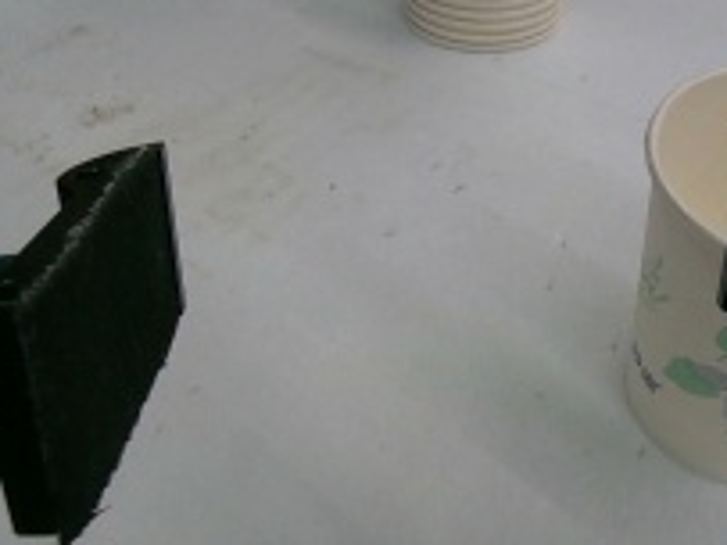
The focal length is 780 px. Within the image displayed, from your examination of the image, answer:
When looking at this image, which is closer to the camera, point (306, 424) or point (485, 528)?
point (485, 528)

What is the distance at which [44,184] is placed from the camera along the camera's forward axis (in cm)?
28.3

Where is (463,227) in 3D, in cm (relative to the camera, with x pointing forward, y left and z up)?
(25.6, -3.3, 1.5)

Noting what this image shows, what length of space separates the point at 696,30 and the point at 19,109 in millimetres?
292

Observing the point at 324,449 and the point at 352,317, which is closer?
the point at 324,449

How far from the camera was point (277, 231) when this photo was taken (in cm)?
26.0

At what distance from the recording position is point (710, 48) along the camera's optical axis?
325 mm

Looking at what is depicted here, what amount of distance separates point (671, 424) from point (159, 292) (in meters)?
0.134

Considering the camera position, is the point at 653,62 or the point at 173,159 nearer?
the point at 173,159

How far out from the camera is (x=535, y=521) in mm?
186

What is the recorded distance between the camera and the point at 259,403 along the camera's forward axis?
0.701ft

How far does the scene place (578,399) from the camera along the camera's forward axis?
209mm

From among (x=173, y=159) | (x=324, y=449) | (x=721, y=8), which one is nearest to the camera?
(x=324, y=449)

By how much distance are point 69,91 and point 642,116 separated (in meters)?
0.233

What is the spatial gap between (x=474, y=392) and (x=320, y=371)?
43 millimetres

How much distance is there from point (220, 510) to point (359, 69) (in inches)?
7.81

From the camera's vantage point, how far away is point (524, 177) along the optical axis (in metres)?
0.272

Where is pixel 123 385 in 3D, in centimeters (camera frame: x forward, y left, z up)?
(9.1, 2.8, -1.3)

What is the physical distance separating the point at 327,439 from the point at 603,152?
0.151 m

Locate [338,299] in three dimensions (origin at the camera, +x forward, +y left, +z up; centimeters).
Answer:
(23.8, 0.7, -0.8)

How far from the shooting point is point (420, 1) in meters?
0.331

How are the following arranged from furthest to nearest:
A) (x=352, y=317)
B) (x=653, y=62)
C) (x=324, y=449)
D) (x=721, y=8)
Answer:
1. (x=721, y=8)
2. (x=653, y=62)
3. (x=352, y=317)
4. (x=324, y=449)

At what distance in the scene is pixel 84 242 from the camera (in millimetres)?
82
